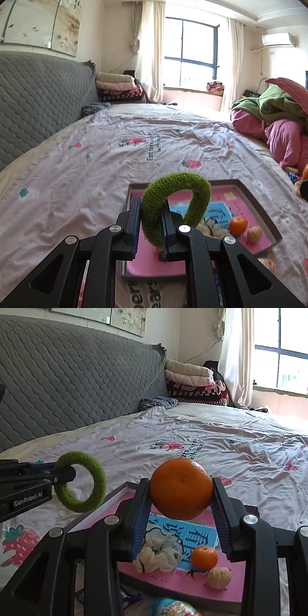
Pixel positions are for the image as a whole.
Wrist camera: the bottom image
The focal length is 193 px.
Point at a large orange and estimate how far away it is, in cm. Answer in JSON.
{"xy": [180, 484], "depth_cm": 10.4}
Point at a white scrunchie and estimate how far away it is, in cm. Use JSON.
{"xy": [157, 554], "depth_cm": 22.5}
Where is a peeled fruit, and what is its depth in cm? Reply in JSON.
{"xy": [219, 578], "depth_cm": 19.3}
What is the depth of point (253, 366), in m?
2.545
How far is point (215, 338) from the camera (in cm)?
261.2
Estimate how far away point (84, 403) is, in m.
0.948
